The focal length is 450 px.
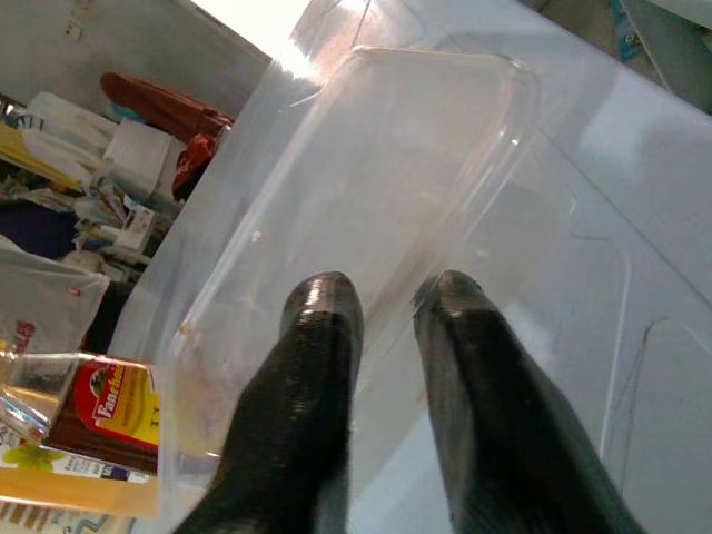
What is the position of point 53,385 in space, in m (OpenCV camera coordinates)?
(-0.132, 0.054, 0.198)

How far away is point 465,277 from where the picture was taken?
99mm

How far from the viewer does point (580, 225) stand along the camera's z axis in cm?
11.6

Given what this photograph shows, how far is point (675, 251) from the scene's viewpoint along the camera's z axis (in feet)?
0.312

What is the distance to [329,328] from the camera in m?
0.073

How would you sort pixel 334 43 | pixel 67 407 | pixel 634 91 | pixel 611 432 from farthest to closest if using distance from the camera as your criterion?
1. pixel 334 43
2. pixel 67 407
3. pixel 634 91
4. pixel 611 432

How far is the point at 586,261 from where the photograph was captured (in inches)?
4.34

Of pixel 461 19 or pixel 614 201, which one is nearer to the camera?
pixel 614 201

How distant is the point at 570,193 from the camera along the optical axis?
0.123 metres

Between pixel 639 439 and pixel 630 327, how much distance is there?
0.075 feet

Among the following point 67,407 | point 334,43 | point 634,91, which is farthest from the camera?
point 334,43

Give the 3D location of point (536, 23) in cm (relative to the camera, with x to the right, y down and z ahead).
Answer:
(6.7, -8.7, 16.4)

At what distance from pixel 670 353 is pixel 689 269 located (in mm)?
18

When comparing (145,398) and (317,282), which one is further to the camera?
(145,398)

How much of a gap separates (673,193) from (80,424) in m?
0.230

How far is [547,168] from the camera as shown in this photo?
0.134m

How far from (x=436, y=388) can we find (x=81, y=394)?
185 millimetres

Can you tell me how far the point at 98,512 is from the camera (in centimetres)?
23.1

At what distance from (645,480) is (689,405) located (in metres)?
0.016

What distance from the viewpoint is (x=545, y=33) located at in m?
0.158

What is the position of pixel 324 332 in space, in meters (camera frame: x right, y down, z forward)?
(-0.005, 0.011, 0.072)

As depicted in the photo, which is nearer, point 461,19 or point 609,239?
point 609,239

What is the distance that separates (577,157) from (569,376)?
0.203 feet
